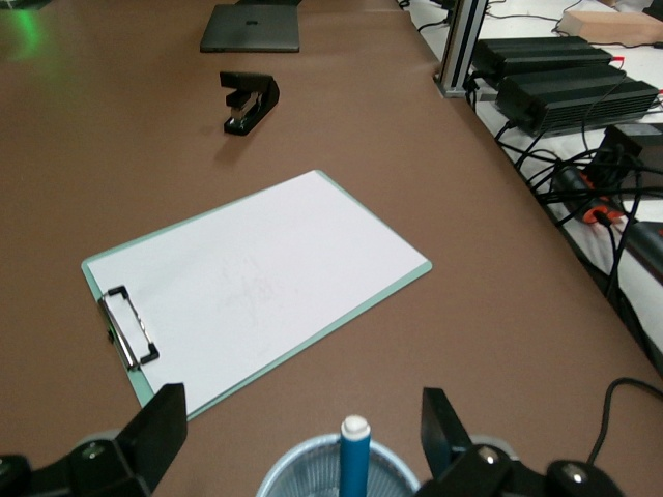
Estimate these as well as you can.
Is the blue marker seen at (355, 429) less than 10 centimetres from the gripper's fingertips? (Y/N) Y.
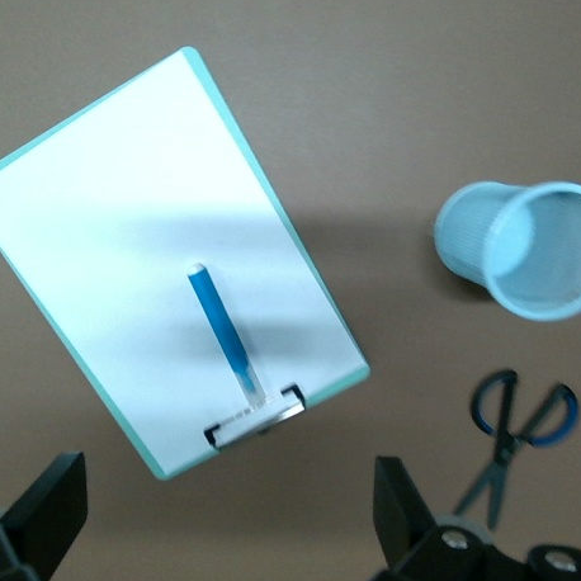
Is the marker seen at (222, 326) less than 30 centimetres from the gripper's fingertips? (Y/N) Y.
